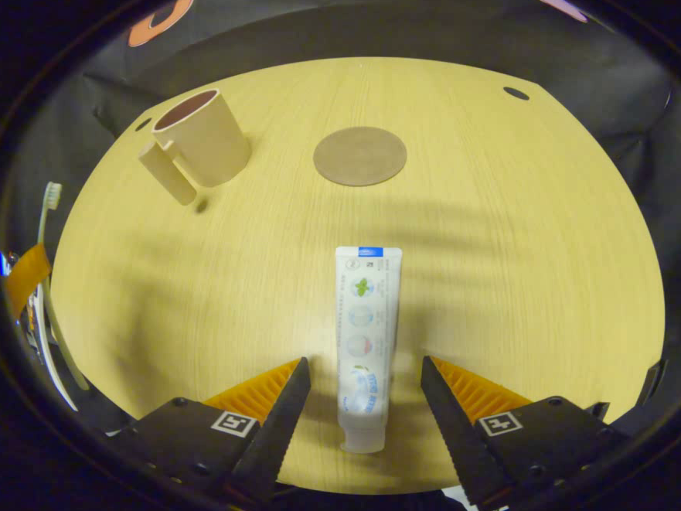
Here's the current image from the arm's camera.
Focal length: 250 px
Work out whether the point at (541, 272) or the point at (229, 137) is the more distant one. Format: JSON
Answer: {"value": "point at (229, 137)"}
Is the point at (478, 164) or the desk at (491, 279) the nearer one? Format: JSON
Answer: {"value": "desk at (491, 279)"}
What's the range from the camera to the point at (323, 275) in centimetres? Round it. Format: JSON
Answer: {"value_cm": 17}
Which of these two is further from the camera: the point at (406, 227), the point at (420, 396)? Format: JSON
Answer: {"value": "point at (406, 227)"}
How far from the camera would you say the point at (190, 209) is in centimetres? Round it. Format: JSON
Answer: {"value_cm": 22}
